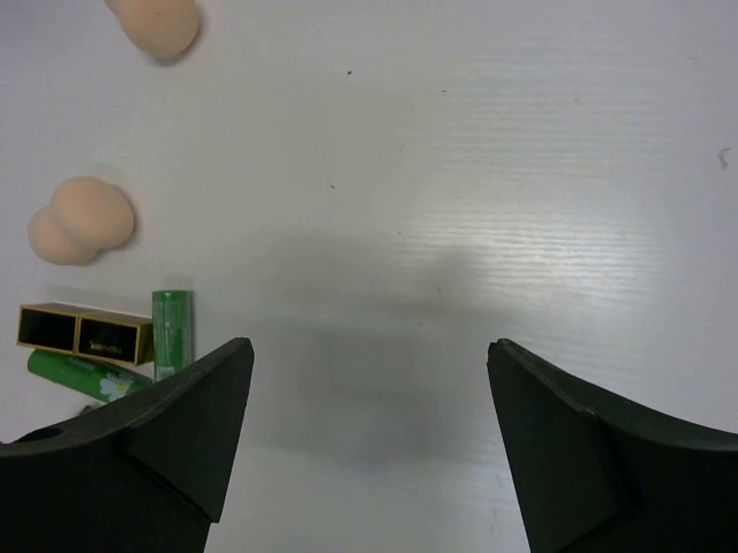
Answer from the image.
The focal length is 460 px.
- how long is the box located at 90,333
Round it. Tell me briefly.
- End to end, the box located at 90,333 spans about 0.08m.
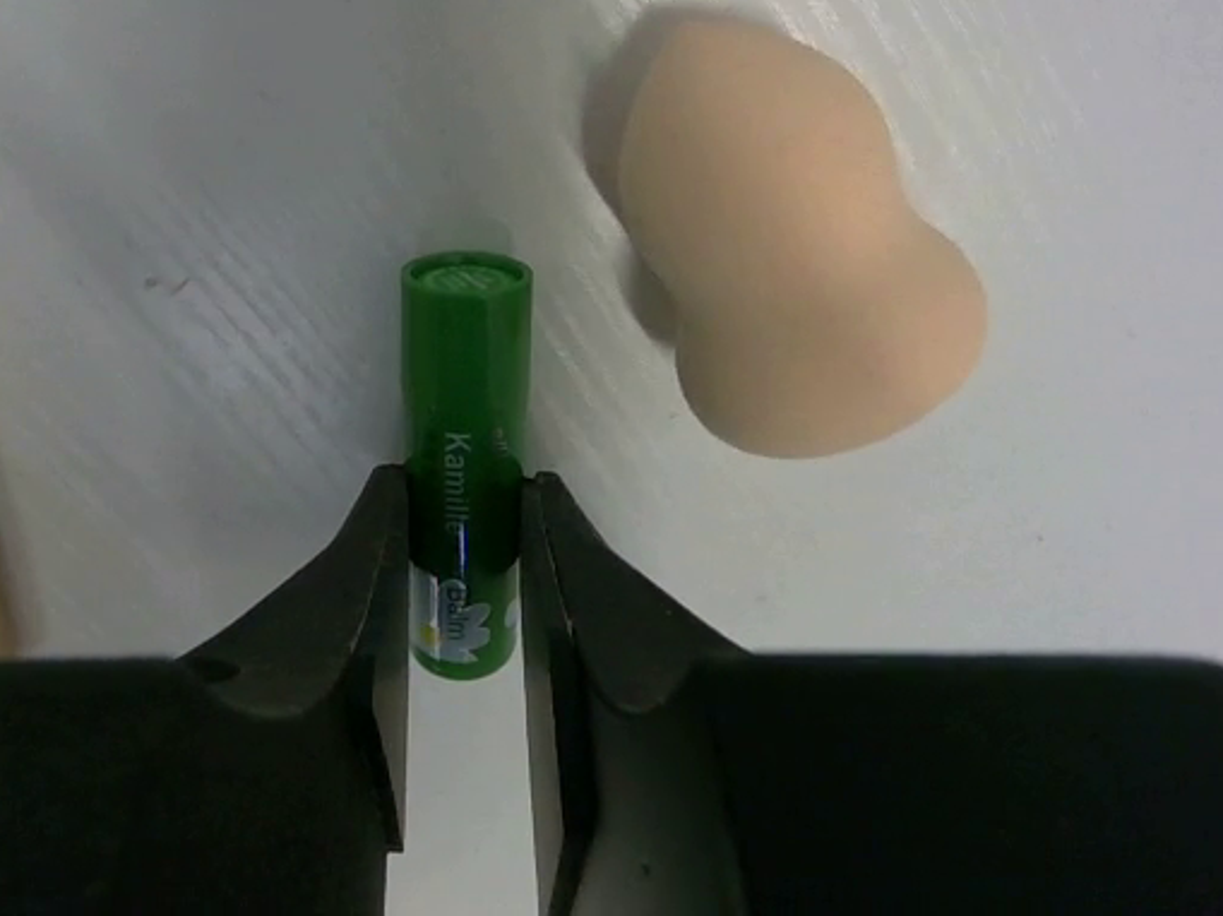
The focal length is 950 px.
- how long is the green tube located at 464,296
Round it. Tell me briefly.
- End to end, the green tube located at 464,296 spans about 0.07m.
